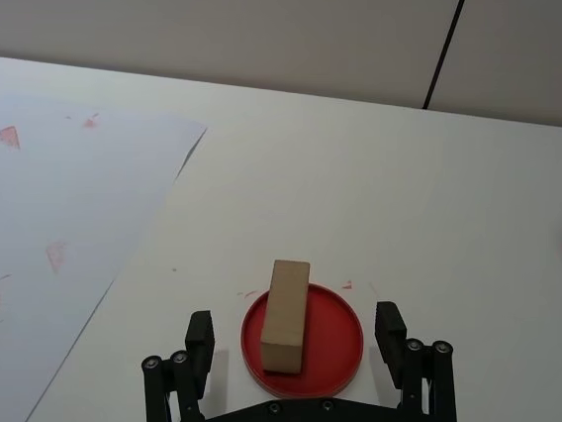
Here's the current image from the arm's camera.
How far is pixel (538, 215) from me, looking through this camera? No need to be exact.
That's 28 centimeters.

What's the camera depth reading for the stamp near (285, 314)? No need to be exact.
I'd estimate 18 centimeters.

How much distance separates the camera from pixel (427, 290)? No need to be exact.
Roughly 24 centimeters.

Distance of pixel (542, 163) from the lens? No need to be exact.
The camera is 32 centimeters from pixel (542, 163).

For this image, is pixel (407, 179) less than 10 centimeters away from the camera?
No

If I'm looking through this camera, how far away is pixel (434, 154)? No need to be exact.
I'd estimate 33 centimeters.

distance from camera to pixel (221, 319)? No need to be exact.
It's roughly 22 centimeters from the lens.

